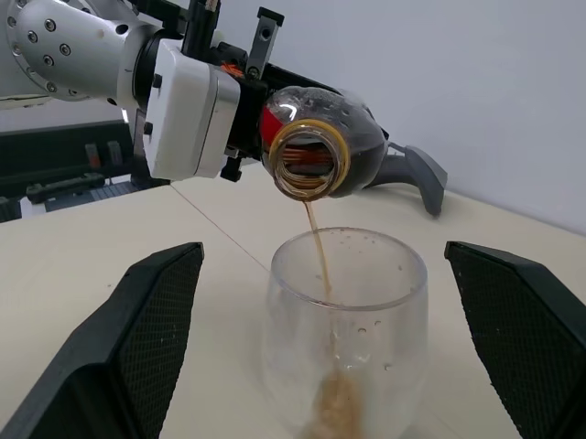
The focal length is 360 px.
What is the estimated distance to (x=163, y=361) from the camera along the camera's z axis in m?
0.072

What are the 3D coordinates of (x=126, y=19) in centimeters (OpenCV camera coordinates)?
(-8.7, -10.6, 19.4)

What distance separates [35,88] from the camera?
0.208m

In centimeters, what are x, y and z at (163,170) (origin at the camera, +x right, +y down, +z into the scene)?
(-5.5, -2.0, 15.9)

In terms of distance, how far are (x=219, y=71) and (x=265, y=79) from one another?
28 mm

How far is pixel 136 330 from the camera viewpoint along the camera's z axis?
0.062 meters

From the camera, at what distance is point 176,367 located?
7.9 cm

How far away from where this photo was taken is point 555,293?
68 millimetres

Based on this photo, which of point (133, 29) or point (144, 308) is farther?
point (133, 29)

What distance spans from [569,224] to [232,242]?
49.6 cm

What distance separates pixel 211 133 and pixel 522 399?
13.8 cm

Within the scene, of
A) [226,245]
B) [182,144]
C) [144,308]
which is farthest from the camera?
[226,245]

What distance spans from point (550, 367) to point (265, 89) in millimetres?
149

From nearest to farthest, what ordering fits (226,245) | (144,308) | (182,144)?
(144,308), (182,144), (226,245)

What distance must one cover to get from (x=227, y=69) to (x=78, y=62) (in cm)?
9.2

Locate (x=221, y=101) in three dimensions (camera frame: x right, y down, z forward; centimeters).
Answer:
(-2.9, -4.8, 15.2)

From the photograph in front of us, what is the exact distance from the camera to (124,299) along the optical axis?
0.067m

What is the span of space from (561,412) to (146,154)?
0.166 metres

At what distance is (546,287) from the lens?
6.9cm

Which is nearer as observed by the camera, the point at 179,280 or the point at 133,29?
the point at 179,280

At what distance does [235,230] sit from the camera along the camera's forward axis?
0.561m

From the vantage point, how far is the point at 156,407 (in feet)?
0.225

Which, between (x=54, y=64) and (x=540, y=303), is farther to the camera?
(x=54, y=64)
